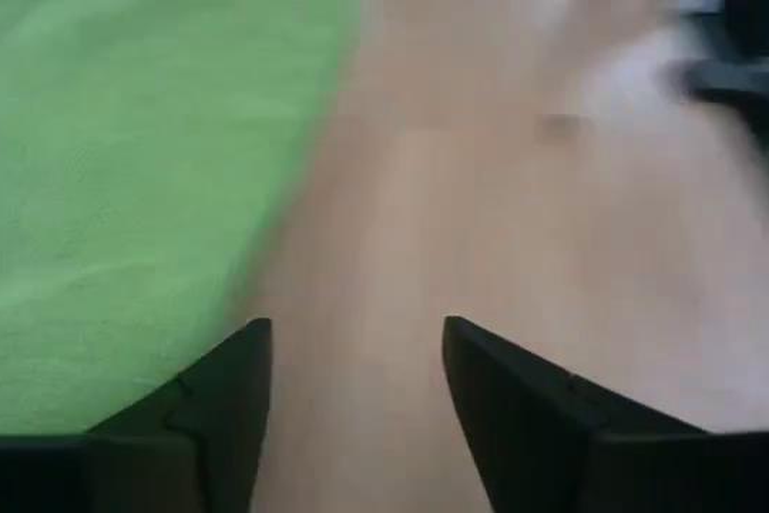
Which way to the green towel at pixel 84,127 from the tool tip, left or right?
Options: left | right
left
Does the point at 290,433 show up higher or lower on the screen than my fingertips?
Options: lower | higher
lower
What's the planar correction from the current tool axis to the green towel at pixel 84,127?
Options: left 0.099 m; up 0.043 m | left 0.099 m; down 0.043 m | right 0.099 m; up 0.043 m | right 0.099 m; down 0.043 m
left 0.099 m; up 0.043 m
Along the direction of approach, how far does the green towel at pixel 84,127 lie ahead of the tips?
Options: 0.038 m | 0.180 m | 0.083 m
0.083 m
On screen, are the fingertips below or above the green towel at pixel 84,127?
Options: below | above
below
